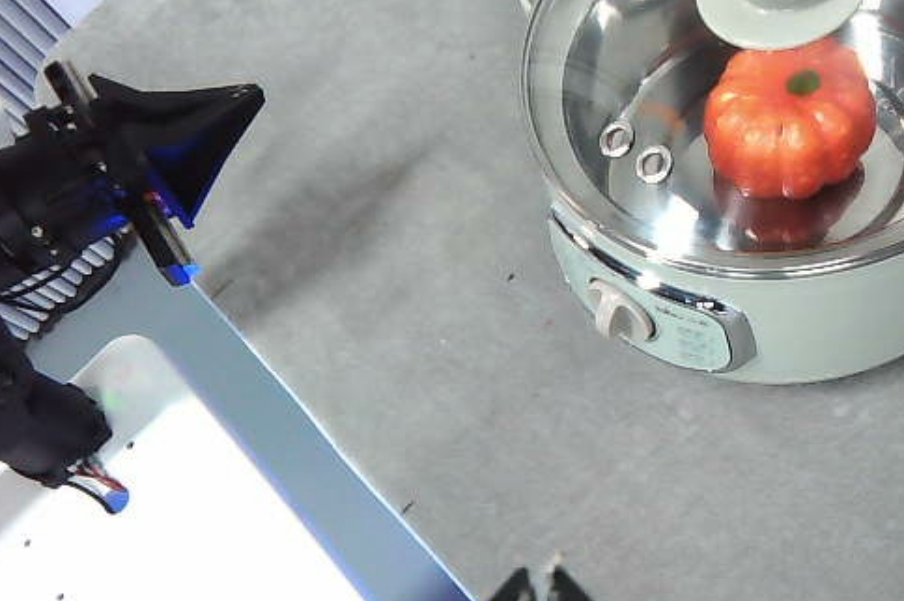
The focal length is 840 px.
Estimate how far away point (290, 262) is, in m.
0.576
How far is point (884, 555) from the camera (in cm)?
41.9
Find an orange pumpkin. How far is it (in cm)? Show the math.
Position in the image: (792, 112)
Opposite edges: (705, 135), (874, 109)
Size in the image = √((874 − 705)² + (135 − 109)²) = 171 px
Actual size ≈ 7.8 cm
Depth = focal length × actual size ÷ size in the image = 840 × 7.8 ÷ 171 = 38.3 cm
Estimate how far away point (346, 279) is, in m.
0.560
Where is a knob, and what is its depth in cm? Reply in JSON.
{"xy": [619, 316], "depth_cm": 40.0}
